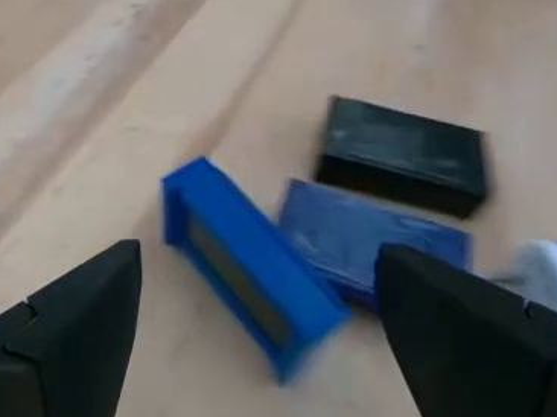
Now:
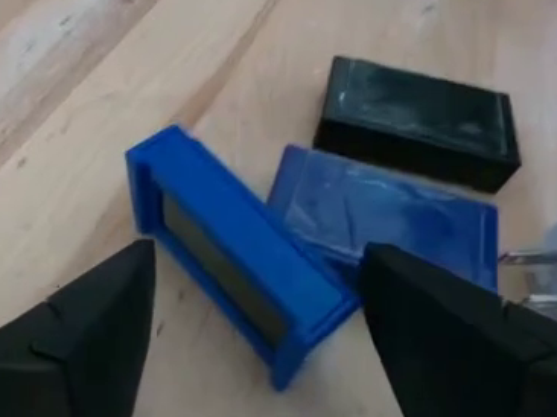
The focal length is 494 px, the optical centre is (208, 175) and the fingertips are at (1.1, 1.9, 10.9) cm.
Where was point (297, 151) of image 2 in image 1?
[302, 184]
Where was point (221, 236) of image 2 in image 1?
[239, 256]
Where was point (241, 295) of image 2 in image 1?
[255, 308]
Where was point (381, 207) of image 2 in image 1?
[372, 234]
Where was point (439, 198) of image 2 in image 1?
[421, 226]
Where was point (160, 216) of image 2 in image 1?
[187, 238]
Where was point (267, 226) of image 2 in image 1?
[278, 247]
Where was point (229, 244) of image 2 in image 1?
[246, 263]
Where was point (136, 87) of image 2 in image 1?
[155, 121]
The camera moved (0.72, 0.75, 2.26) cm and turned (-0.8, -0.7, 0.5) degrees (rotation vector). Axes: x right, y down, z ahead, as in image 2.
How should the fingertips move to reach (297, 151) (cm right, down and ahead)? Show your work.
Match in image 1: (302, 184)
Lens distortion: small
Without the rotation = (302, 184) rotated by (0.8, 0.7, -0.5) degrees = (308, 176)
Shift in y = 176 - 151 = 25 px
Pixels from centre = 176 - 175 = 1 px
Depth = (focal length · move down - pixels from centre · move ahead) / shift = (494 · 0.75 - 1 · 2.26) / 25 = (370.5 - 2.26) / 25 = 368.24 / 25 = 14.7 cm
Right of the camera = (x - centre x) · depth / focal length = (297 - 208) · 14.7 / 494 = 2.6 cm
Down from the camera = (y - centre y) · depth / focal length = (151 - 175) · 14.7 / 494 = -0.7 cm
From the fingertips = (right, down, depth) - fingertips = (2.6, -0.7, 14.7) - (1.1, 1.9, 10.9) = (1.5, -2.6, 3.8) cm
Would closing now pinch that exact spot? no
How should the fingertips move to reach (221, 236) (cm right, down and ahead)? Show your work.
Match in image 1: (239, 256)
Lens distortion: small
Without the rotation = (239, 256) rotated by (0.8, 0.7, -0.5) degrees = (246, 249)
Shift in x = 246 - 221 = 25 px
Pixels from centre = 246 - 208 = 38 px
Depth = (focal length · move right - pixels from centre · move ahead) / shift = (494 · 0.72 - 38 · 2.26) / 25 = (355.68 - 85.88) / 25 = 269.8 / 25 = 10.8 cm
Right of the camera = (x - centre x) · depth / focal length = (221 - 208) · 10.8 / 494 = 0.3 cm
Down from the camera = (y - centre y) · depth / focal length = (236 - 175) · 10.8 / 494 = 1.3 cm
From the fingertips = (right, down, depth) - fingertips = (0.3, 1.3, 10.8) - (1.1, 1.9, 10.9) = (-0.8, -0.6, -0.1) cm
Would closing now pinch that exact spot? yes
